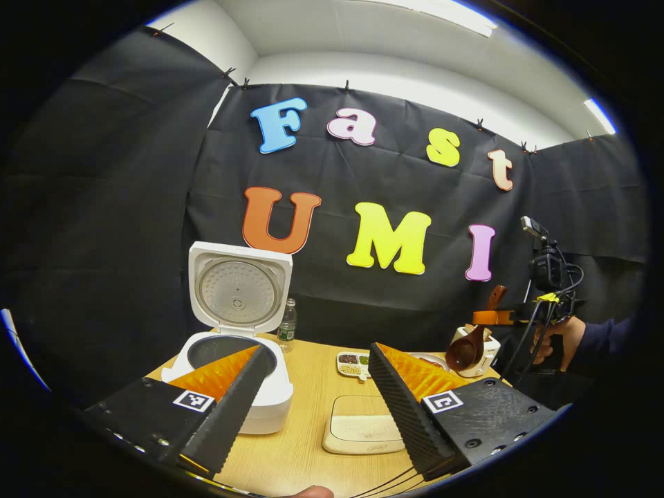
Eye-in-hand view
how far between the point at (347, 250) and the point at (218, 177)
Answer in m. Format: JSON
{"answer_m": 0.639}
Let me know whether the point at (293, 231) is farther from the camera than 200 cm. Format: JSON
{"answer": false}
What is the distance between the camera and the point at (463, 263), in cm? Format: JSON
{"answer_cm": 83.5}
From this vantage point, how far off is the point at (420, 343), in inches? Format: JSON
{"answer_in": 33.7}
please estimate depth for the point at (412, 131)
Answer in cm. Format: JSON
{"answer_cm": 82.0}
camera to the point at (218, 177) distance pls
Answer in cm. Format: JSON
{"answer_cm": 79.2}
